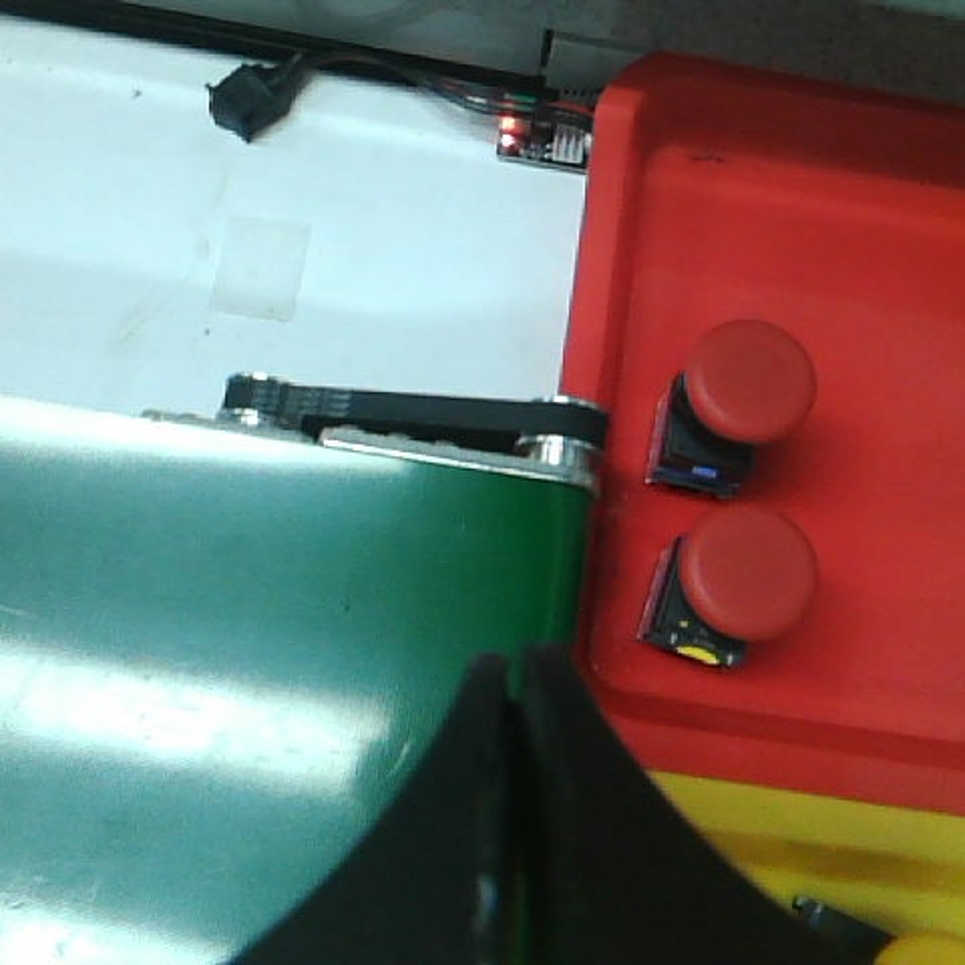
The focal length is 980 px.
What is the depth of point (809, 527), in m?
0.35
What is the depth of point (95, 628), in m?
0.26
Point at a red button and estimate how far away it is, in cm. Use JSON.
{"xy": [748, 372], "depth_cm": 28.7}
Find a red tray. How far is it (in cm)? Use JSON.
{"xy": [959, 262], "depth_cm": 38.8}
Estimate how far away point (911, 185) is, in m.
0.39
